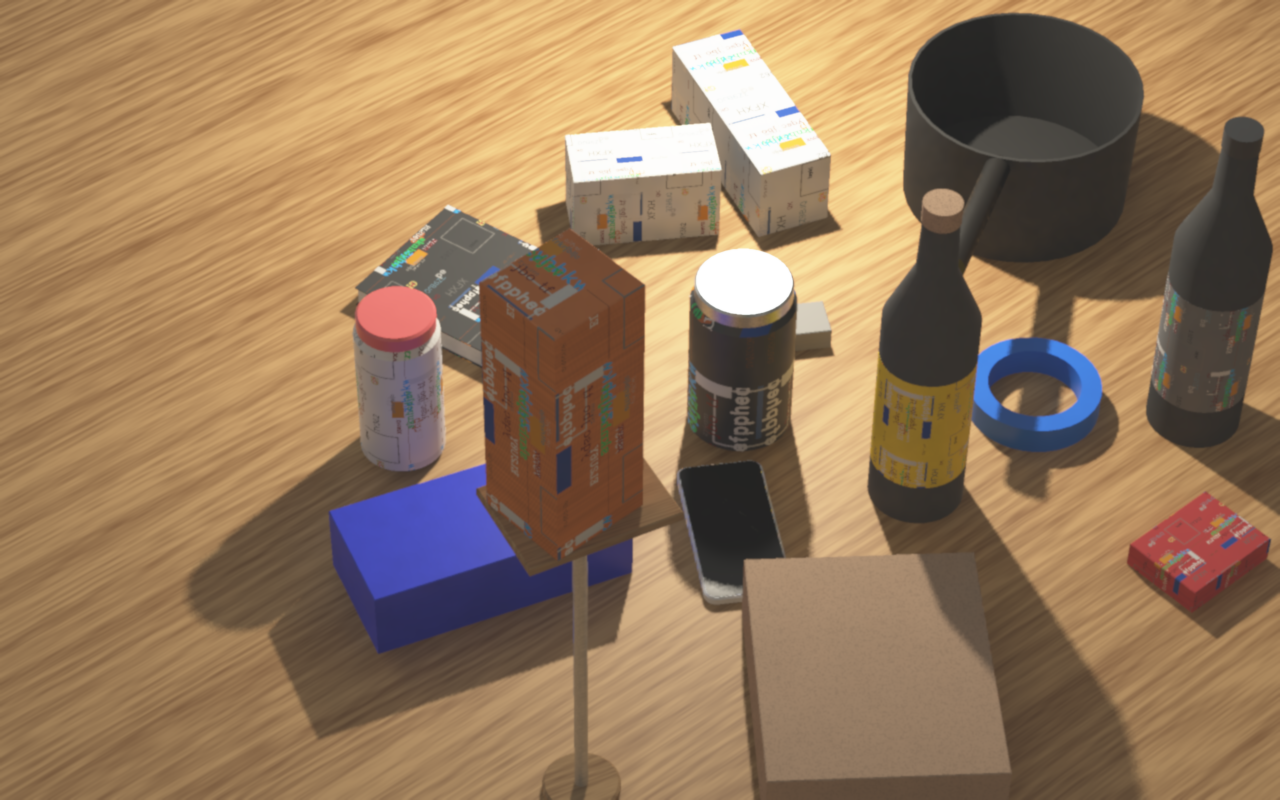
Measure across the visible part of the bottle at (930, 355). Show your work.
Physical size ~ 7.4 cm
Edge pixels: (878, 351), (977, 360)
Size in pixels = sqrt((977 - 878)**2 + (360 - 351)**2) = 99 px
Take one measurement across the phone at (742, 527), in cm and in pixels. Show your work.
Physical size ~ 6.8 cm
Edge pixels: (691, 539), (775, 520)
Size in pixels = sqrt((775 - 691)**2 + (539 - 520)**2) = 86 px
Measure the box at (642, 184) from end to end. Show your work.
Physical size ~ 13.2 cm
Edge pixels: (565, 191), (720, 178)
Size in pixels = sqrt((720 - 565)**2 + (191 - 178)**2) = 156 px
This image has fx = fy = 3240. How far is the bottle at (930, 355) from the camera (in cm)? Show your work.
Distance = focal length * physical size / size in pixels = 3240 * 7.4 / 99 = 242.2 cm
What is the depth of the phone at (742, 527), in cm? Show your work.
Distance = focal length * physical size / size in pixels = 3240 * 6.8 / 86 = 256.2 cm
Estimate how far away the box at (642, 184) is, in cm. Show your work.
Distance = focal length * physical size / size in pixels = 3240 * 13.2 / 156 = 274.2 cm
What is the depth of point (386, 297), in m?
2.504
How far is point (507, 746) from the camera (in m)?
2.377
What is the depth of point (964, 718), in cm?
232.1
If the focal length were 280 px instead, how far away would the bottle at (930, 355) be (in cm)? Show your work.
Distance = focal length * physical size / size in pixels = 280 * 7.4 / 99 = 20.9 cm
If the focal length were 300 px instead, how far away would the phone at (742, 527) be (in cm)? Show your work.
Distance = focal length * physical size / size in pixels = 300 * 6.8 / 86 = 23.7 cm
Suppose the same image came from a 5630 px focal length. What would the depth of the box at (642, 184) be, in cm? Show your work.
Distance = focal length * physical size / size in pixels = 5630 * 13.2 / 156 = 476.4 cm
